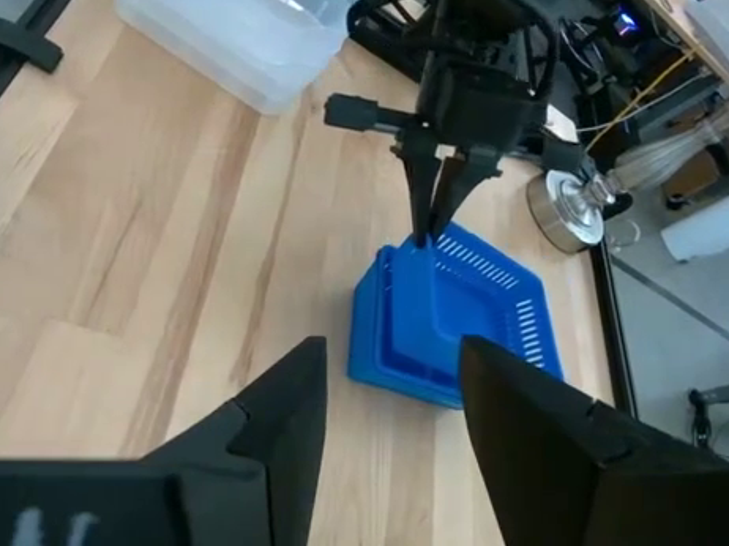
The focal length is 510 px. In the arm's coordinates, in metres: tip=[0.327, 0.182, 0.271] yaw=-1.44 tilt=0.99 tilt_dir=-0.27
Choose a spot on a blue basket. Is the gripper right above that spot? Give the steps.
Blue basket: at (486, 295)
Going straight down, the gripper lands at: (138, 485)
Error right in the image ≈ 0.286 m
Error up in the image ≈ 0.187 m
Image right, in the arm's axes = (cos(yaw), sin(yaw)) = (cos(-1.44), sin(-1.44)) = (0.130, -0.991)
Image up, in the arm's axes = (-sin(yaw), cos(yaw)) = (0.991, 0.130)
Move = error right × image right + error up × image up = 0.286 × (0.130, -0.991) + 0.187 × (0.991, 0.130) = (0.222, -0.259) m
Goal = tip + move = (0.327, 0.182) + (0.222, -0.259) = (0.549, -0.077) m
Length of the move = √(0.222² + (-0.259)²) = 0.341 m
Lined up (within 0.02 m)? 0.341 ≥ 0.02, so no
